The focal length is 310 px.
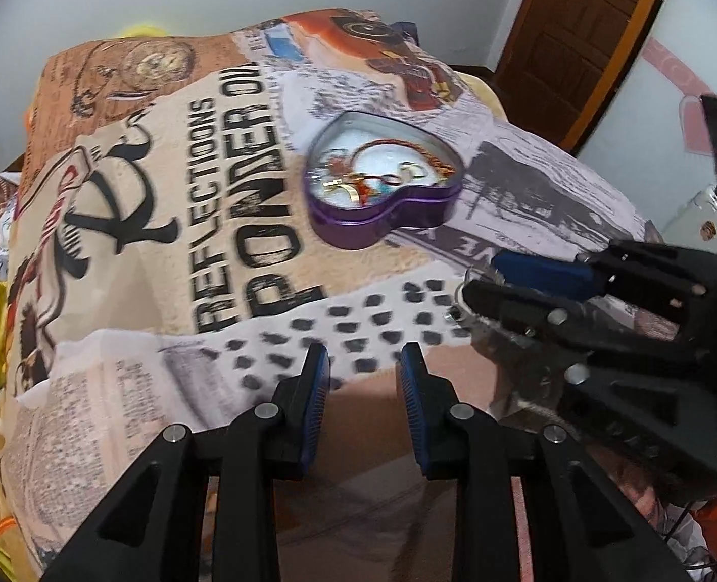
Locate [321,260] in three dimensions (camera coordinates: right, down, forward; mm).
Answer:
(-21, -17, 174)

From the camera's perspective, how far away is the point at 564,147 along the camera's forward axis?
3.093 ft

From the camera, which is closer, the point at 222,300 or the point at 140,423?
the point at 140,423

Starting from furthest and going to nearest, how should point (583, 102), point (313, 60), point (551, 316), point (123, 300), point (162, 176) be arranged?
point (583, 102) → point (313, 60) → point (162, 176) → point (123, 300) → point (551, 316)

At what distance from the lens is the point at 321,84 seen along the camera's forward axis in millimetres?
251

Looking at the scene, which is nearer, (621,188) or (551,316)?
(551,316)

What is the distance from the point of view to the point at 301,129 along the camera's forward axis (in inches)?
8.34

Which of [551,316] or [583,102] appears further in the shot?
[583,102]

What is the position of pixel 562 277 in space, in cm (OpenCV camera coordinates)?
(9.3, -0.5, 11.9)

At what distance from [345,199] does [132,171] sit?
0.163m

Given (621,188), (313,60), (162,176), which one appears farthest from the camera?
(621,188)

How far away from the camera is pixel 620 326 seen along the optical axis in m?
0.151

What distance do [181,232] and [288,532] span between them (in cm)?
17.1

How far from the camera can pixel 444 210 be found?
0.603ft

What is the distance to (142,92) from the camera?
0.280m

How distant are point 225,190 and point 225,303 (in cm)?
8.1

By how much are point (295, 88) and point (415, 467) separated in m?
0.300

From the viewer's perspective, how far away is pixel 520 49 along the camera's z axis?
4.324ft

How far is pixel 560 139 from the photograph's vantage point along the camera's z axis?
1.400 metres

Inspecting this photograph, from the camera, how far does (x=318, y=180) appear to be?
0.174m

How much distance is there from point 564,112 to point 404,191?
189.6 cm

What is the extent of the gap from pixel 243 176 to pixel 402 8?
1.648 meters

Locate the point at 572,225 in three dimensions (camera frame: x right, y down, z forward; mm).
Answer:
(164, -48, 193)
